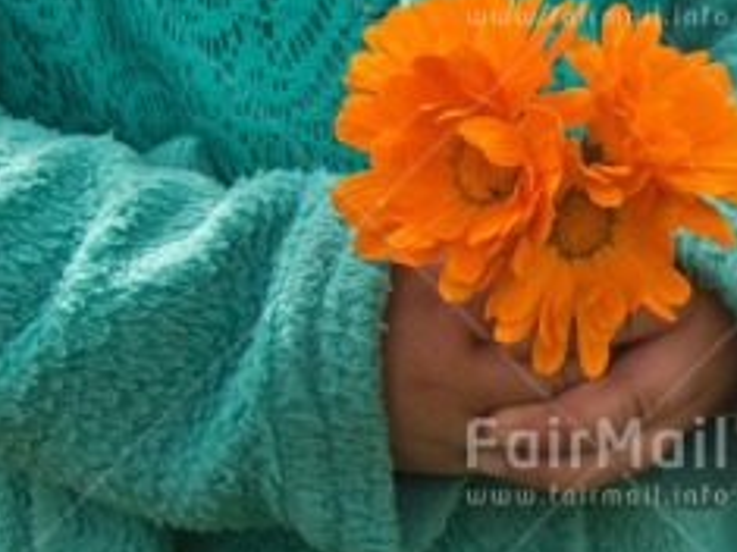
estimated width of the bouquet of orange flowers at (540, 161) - 0.103 m
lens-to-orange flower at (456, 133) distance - 0.680 m
